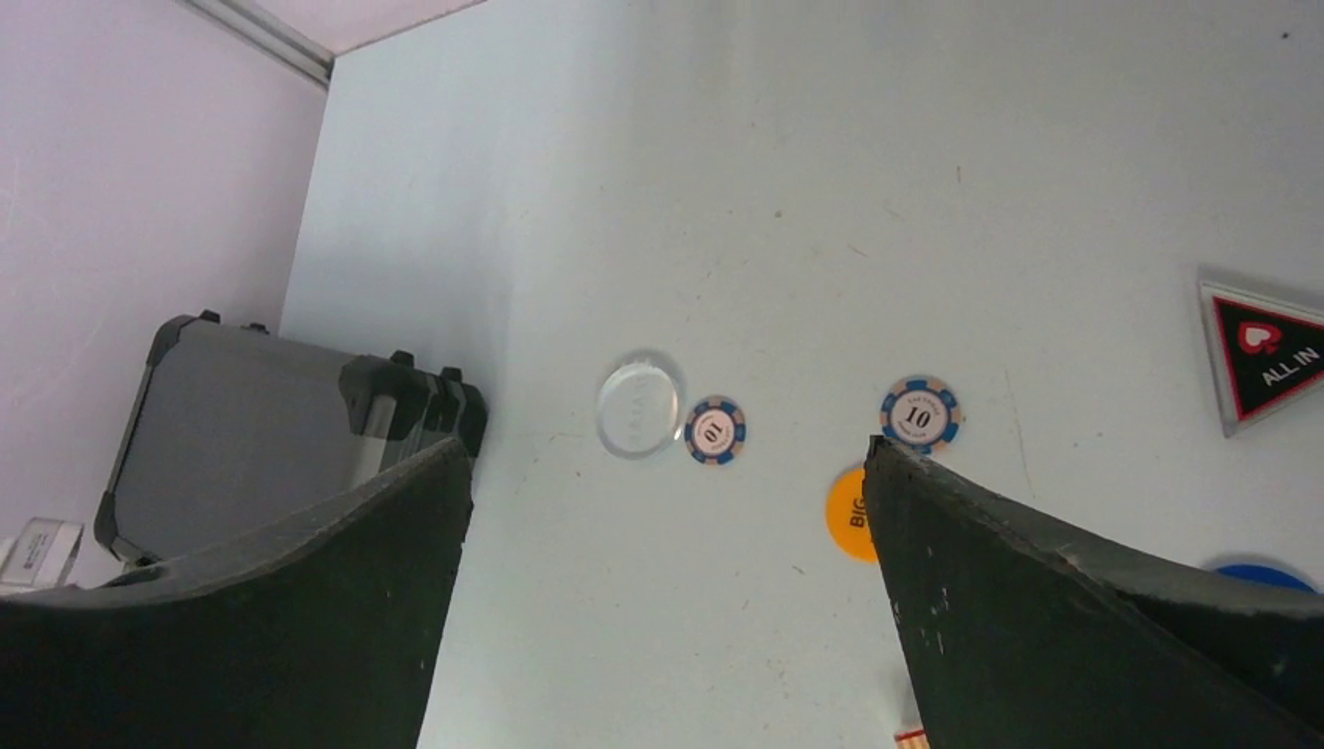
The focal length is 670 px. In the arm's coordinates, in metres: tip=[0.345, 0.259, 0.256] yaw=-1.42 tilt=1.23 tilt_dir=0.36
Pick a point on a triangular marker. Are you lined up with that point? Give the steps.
Triangular marker: pixel (1262, 328)
Spot straight below the gripper: (907, 522)
Error right in the image ≈ 0.157 m
Error up in the image ≈ 0.074 m
Image right, in the arm's axes = (cos(yaw), sin(yaw)) = (cos(-1.42), sin(-1.42)) = (0.150, -0.989)
Image up, in the arm's axes = (-sin(yaw), cos(yaw)) = (0.989, 0.150)
Move = error right × image right + error up × image up = 0.157 × (0.150, -0.989) + 0.074 × (0.989, 0.150) = (0.097, -0.144) m
New position = tip + move = (0.345, 0.259) + (0.097, -0.144) = (0.442, 0.115) m
Distance to move = √(0.097² + (-0.144)²) = 0.174 m
Lined up (within 0.02 m)? 0.174 ≥ 0.02, so no
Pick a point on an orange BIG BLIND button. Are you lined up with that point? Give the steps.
Orange BIG BLIND button: pixel (848, 523)
Spot straight below the gripper: (907, 522)
Error right in the image ≈ -0.030 m
Error up in the image ≈ 0.001 m
Image right, in the arm's axes = (cos(yaw), sin(yaw)) = (cos(-1.42), sin(-1.42)) = (0.150, -0.989)
Image up, in the arm's axes = (-sin(yaw), cos(yaw)) = (0.989, 0.150)
Move = error right × image right + error up × image up = -0.030 × (0.150, -0.989) + 0.001 × (0.989, 0.150) = (-0.004, 0.030) m
New position = tip + move = (0.345, 0.259) + (-0.004, 0.030) = (0.341, 0.289) m
Distance to move = √((-0.004)² + 0.030²) = 0.030 m
Lined up (within 0.02 m)? 0.030 ≥ 0.02, so no
